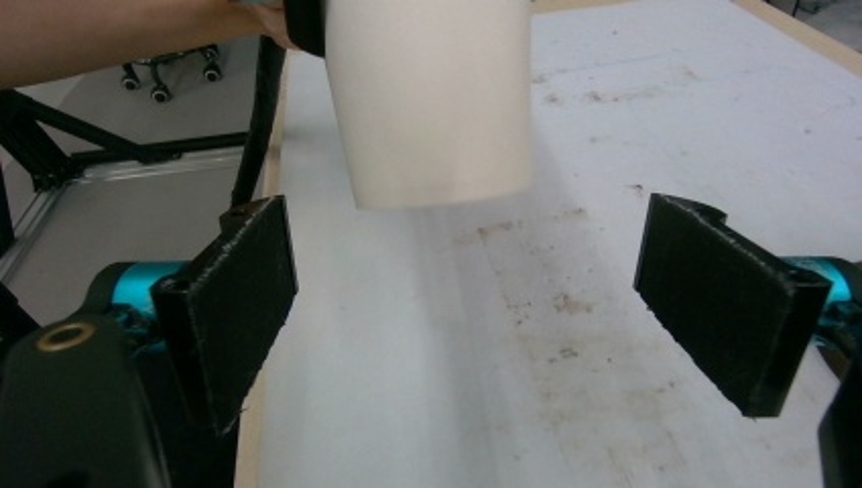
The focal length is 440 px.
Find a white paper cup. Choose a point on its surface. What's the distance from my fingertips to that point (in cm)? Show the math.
Where the fingertips would meet: pixel (465, 269), depth: about 11.2 cm
White paper cup: pixel (425, 55), depth: about 10.5 cm
Ahead = object depth - fingertip depth = 10.5 - 11.2 = -0.7 cm
Right of the fingertips: about -1.0 cm
Down from the fingertips: about -5.1 cm
Straight-line distance = sqrt(ahead^2 + right^2 + down^2) = sqrt((-0.7)^2 + (-1.0)^2 + (-5.1)^2) = 5.2 cm
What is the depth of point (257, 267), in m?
0.089
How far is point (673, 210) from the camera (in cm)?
9.5
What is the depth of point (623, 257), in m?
0.274
